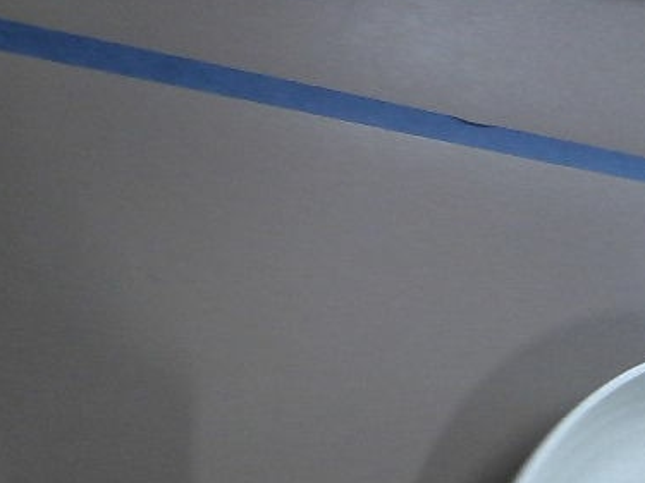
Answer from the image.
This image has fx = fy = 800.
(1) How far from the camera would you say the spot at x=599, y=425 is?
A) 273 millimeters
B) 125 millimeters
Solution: A)
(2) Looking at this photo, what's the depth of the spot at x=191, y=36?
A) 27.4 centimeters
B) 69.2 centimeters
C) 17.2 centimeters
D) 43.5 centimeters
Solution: A)
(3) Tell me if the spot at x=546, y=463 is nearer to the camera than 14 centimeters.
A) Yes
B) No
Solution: B)
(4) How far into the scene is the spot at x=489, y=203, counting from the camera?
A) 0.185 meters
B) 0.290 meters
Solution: B)
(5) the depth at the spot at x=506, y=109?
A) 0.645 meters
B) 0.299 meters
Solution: B)
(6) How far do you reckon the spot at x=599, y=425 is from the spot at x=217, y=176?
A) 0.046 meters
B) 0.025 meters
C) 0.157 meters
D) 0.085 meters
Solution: C)
